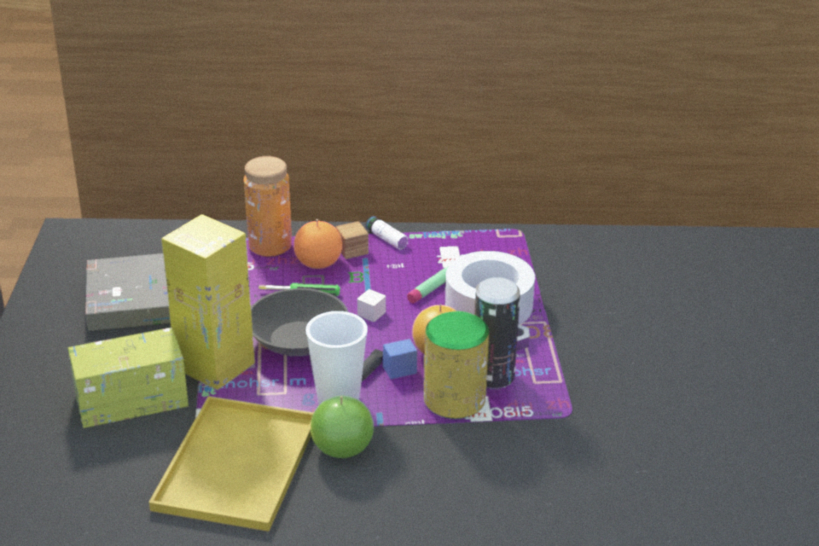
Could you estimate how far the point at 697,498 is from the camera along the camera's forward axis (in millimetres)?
1498

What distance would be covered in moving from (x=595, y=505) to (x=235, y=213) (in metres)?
0.958

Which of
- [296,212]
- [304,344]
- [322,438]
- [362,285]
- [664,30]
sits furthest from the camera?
[296,212]

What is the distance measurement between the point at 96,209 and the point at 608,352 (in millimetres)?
944

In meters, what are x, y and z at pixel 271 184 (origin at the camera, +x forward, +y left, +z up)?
(1.831, 0.186, 0.119)

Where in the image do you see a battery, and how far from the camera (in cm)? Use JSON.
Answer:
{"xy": [386, 232], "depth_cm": 191.7}

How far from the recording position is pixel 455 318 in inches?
62.48

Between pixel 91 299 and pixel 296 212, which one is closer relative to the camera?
pixel 91 299

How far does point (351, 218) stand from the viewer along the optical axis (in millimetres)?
2233

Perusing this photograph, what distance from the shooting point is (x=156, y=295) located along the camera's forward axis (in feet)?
5.795

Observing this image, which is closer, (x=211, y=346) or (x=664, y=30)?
(x=211, y=346)

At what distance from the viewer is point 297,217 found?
7.325 feet

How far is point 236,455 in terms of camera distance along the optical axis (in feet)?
5.069

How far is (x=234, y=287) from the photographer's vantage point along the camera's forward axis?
160.3 cm

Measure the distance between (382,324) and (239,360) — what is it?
0.205 m

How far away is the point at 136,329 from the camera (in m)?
1.752

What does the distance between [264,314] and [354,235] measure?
7.91 inches

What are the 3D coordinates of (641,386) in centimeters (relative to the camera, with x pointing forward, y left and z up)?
(166.3, -28.4, -13.9)
